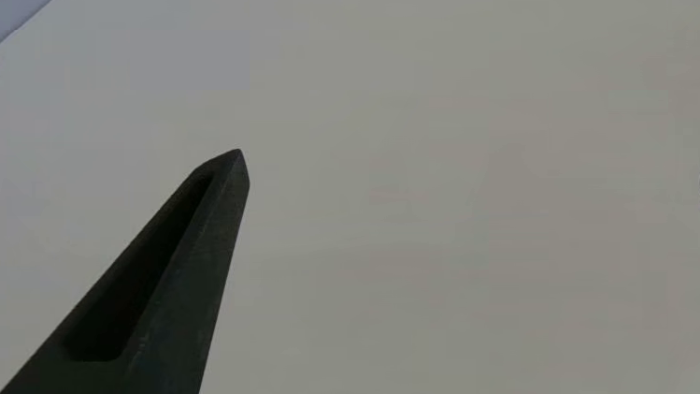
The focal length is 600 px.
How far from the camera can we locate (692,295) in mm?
211

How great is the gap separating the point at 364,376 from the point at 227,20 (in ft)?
1.02

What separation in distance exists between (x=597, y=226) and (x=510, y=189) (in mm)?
43

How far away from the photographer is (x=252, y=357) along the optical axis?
0.22 meters

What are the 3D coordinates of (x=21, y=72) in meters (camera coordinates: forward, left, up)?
(0.409, 0.203, 0.078)

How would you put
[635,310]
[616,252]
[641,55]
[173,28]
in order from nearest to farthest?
[635,310]
[616,252]
[641,55]
[173,28]

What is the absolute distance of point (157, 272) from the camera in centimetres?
9.5

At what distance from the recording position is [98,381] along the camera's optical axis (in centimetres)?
7.4

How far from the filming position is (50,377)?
0.07 metres

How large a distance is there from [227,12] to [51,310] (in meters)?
0.27

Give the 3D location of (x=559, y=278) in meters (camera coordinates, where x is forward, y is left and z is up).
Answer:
(0.227, -0.082, -0.032)

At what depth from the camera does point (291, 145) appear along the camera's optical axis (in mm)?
315

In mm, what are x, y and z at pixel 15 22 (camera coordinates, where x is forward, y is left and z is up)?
(463, 234, 123)

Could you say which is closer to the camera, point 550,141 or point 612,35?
point 550,141

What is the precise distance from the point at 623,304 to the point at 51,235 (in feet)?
0.80

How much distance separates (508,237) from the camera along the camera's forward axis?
24.6 centimetres

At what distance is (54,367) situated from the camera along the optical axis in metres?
0.08

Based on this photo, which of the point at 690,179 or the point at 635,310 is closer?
the point at 635,310

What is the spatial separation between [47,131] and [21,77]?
0.07m

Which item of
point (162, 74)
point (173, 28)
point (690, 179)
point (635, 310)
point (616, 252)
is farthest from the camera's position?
point (173, 28)

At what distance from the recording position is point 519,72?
34.5 cm

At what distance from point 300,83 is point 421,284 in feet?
0.57

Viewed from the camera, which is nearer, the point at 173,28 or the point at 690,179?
the point at 690,179
